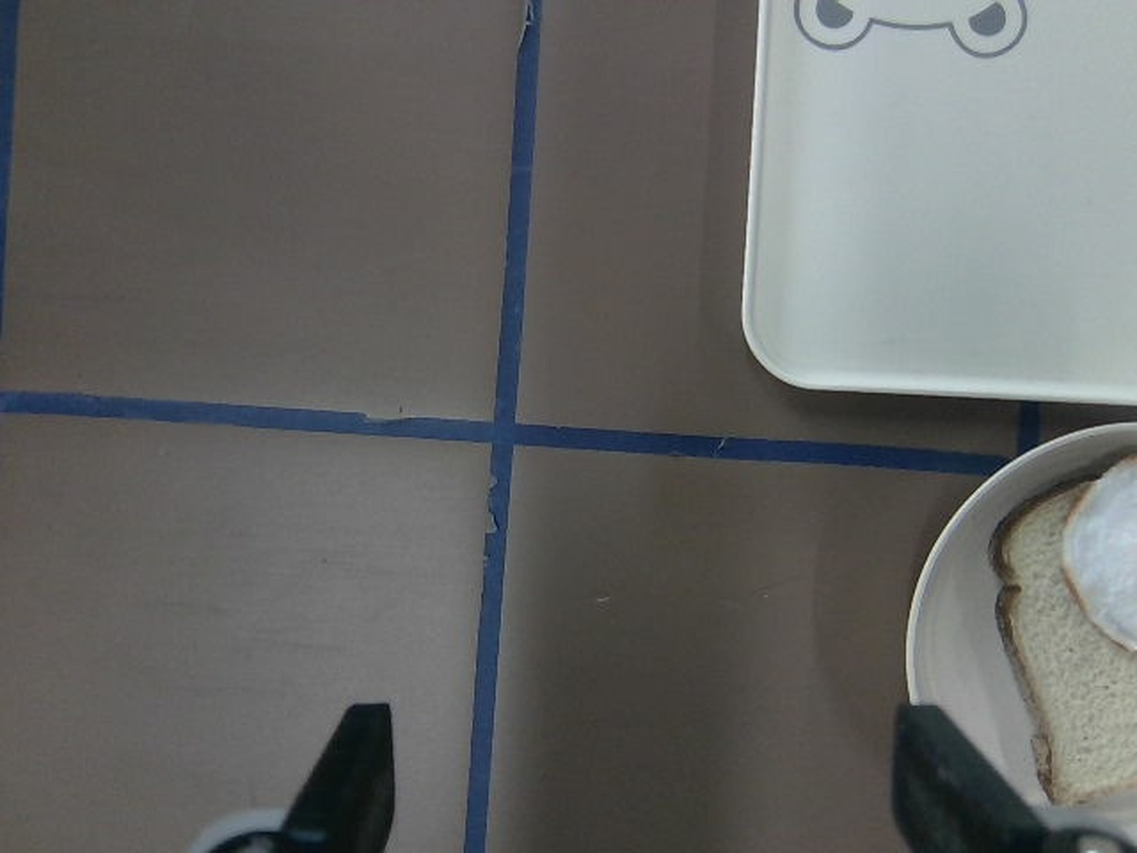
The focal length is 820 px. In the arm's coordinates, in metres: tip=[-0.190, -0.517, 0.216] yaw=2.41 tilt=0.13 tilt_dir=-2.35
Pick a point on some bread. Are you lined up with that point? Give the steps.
Bread: at (1075, 676)
Going straight down, the gripper lands at: (602, 562)
Gap right in the picture: about 0.205 m
Gap up in the picture: about -0.051 m
Picture right, in the arm's axes = (cos(yaw), sin(yaw)) = (cos(2.41), sin(2.41)) = (-0.744, 0.668)
Picture up, in the arm's axes = (-sin(yaw), cos(yaw)) = (-0.668, -0.744)
Move = gap right * picture right + gap up * picture up = 0.205 * (-0.744, 0.668) + (-0.051) * (-0.668, -0.744) = (-0.118, 0.175) m
New position = tip + move = (-0.190, -0.517) + (-0.118, 0.175) = (-0.308, -0.342) m
Distance to move = sqrt((-0.118)^2 + 0.175^2) = 0.211 m
Lined up (within 0.02 m)? 0.211 >= 0.02, so no
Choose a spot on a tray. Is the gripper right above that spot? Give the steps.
Tray: at (942, 223)
Going straight down, the gripper lands at: (602, 562)
Gap right in the picture: about 0.156 m
Gap up in the picture: about 0.152 m
Picture right, in the arm's axes = (cos(yaw), sin(yaw)) = (cos(2.41), sin(2.41)) = (-0.744, 0.668)
Picture up, in the arm's axes = (-sin(yaw), cos(yaw)) = (-0.668, -0.744)
Move = gap right * picture right + gap up * picture up = 0.156 * (-0.744, 0.668) + 0.152 * (-0.668, -0.744) = (-0.218, -0.009) m
New position = tip + move = (-0.190, -0.517) + (-0.218, -0.009) = (-0.408, -0.526) m
Distance to move = sqrt((-0.218)^2 + (-0.009)^2) = 0.218 m
Lined up (within 0.02 m)? 0.218 >= 0.02, so no
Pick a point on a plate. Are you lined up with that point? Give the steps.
Plate: at (962, 674)
Going straight down, the gripper lands at: (602, 562)
Gap right in the picture: about 0.161 m
Gap up in the picture: about -0.053 m
Picture right, in the arm's axes = (cos(yaw), sin(yaw)) = (cos(2.41), sin(2.41)) = (-0.744, 0.668)
Picture up, in the arm's axes = (-sin(yaw), cos(yaw)) = (-0.668, -0.744)
Move = gap right * picture right + gap up * picture up = 0.161 * (-0.744, 0.668) + (-0.053) * (-0.668, -0.744) = (-0.084, 0.147) m
New position = tip + move = (-0.190, -0.517) + (-0.084, 0.147) = (-0.274, -0.370) m
Distance to move = sqrt((-0.084)^2 + 0.147^2) = 0.169 m
Lined up (within 0.02 m)? 0.169 >= 0.02, so no
